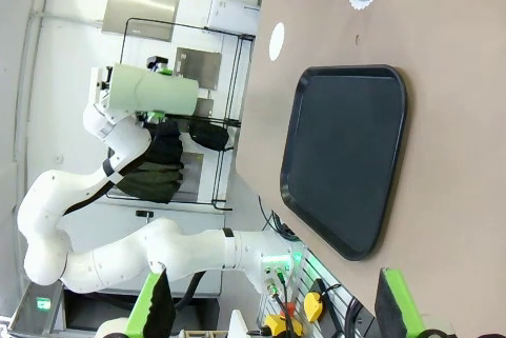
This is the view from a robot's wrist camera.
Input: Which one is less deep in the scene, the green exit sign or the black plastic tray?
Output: I'd say the black plastic tray.
